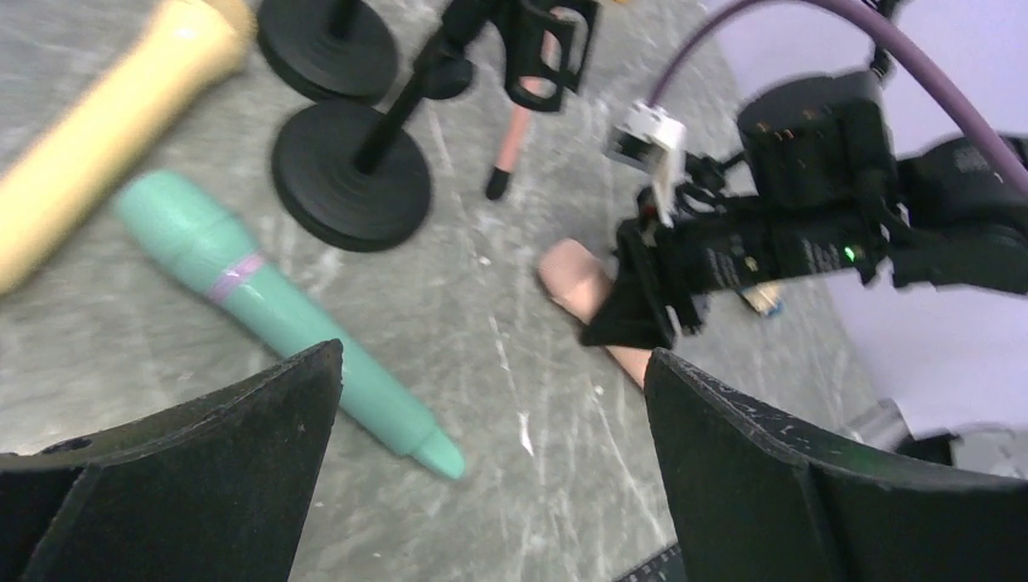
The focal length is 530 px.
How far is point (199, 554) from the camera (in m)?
0.083
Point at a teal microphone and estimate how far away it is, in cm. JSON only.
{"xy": [194, 237], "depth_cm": 26.1}
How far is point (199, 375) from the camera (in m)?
0.277
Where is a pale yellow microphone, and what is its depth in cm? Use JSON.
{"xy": [187, 53], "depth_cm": 29.5}
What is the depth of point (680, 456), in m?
0.116
